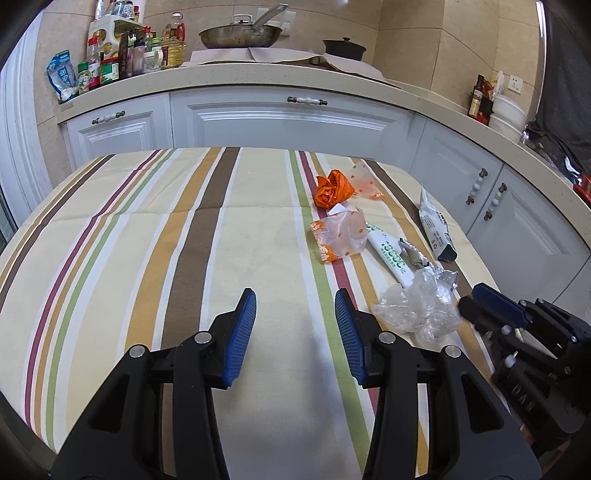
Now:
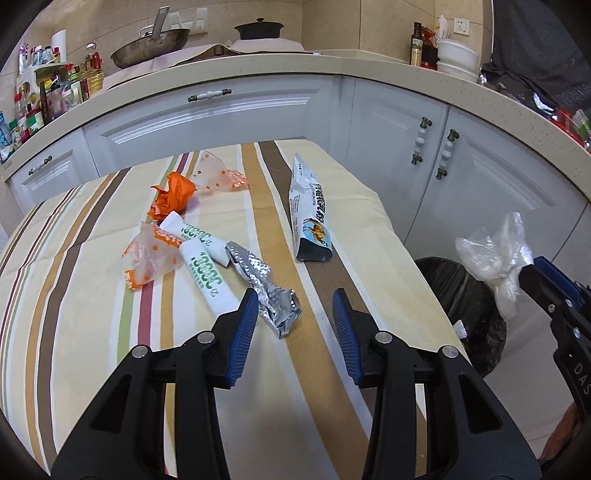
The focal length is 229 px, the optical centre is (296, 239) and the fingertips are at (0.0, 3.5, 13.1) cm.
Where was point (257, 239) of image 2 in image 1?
[407, 240]
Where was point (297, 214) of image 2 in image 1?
[436, 229]
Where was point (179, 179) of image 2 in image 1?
[345, 178]
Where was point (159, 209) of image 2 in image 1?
[330, 199]
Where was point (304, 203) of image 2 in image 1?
[436, 222]
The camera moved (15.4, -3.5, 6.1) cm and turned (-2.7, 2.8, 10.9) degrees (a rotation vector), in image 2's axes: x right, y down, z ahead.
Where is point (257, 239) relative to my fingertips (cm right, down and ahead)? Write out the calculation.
In image 1: (407, 240)
Lens distortion: too large to triangulate
Depth ≈ 20.0 cm
Right of the camera = (x - centre x) · depth / focal length = (257 - 296) · 20.0 / 229 = -3.4 cm
Down from the camera = (y - centre y) · depth / focal length = (239 - 239) · 20.0 / 229 = 0.0 cm
Offset = (right, down, depth) - fingertips = (-3.4, 0.0, 20.0) - (0.0, 3.5, 13.1) = (-3.4, -3.5, 6.9) cm
Between the fingers? no
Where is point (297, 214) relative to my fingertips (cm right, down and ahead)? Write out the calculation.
In image 1: (436, 229)
Lens distortion: too large to triangulate
Depth ≈ 19.3 cm
Right of the camera = (x - centre x) · depth / focal length = (297 - 296) · 19.3 / 229 = 0.1 cm
Down from the camera = (y - centre y) · depth / focal length = (214 - 239) · 19.3 / 229 = -2.1 cm
Offset = (right, down, depth) - fingertips = (0.1, -2.1, 19.3) - (0.0, 3.5, 13.1) = (0.1, -5.6, 6.2) cm
Between the fingers? no
